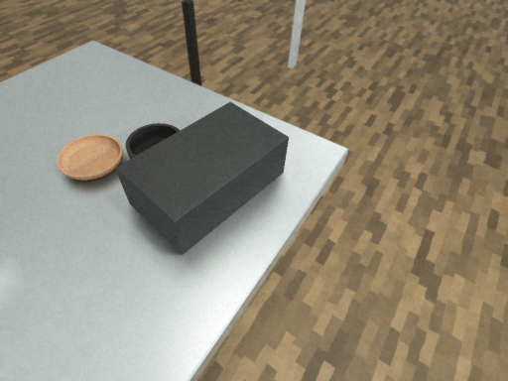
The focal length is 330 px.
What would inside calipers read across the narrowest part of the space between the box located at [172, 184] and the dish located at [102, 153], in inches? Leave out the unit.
2.1

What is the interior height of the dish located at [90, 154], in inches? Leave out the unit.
0.4

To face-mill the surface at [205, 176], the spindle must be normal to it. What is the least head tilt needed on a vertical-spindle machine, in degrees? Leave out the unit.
0

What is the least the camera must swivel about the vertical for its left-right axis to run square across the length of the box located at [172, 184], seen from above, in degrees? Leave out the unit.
40

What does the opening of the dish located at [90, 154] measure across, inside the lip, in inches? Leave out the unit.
2.8

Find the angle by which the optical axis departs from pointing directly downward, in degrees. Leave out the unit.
40

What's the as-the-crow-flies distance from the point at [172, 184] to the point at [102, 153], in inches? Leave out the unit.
6.5

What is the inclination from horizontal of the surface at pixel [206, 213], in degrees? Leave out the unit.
90

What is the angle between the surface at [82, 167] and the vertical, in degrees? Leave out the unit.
90

